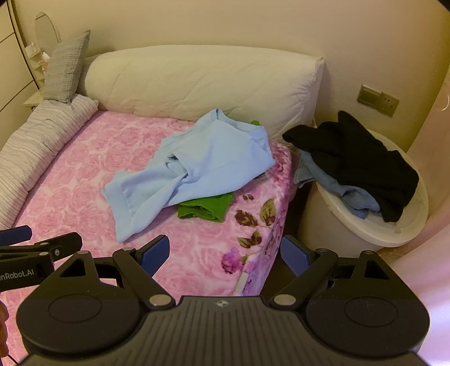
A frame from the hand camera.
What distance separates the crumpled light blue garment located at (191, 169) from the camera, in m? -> The z-distance from the camera to the crumpled light blue garment located at (191, 169) is 0.569 metres.
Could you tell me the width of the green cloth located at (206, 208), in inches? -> To grasp the green cloth located at (206, 208), the gripper must open about 2.4 inches.
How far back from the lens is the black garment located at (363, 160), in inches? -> In camera coordinates, the black garment located at (363, 160) has a depth of 19.2 inches.
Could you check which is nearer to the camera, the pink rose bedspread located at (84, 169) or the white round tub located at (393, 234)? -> In the depth comparison of the pink rose bedspread located at (84, 169) and the white round tub located at (393, 234), the closer one is the white round tub.
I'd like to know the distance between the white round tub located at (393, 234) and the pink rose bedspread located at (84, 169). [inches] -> The direct distance between the white round tub located at (393, 234) and the pink rose bedspread located at (84, 169) works out to 42.8 inches.
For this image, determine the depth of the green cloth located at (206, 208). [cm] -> In this image, the depth of the green cloth located at (206, 208) is roughly 53.0 centimetres.
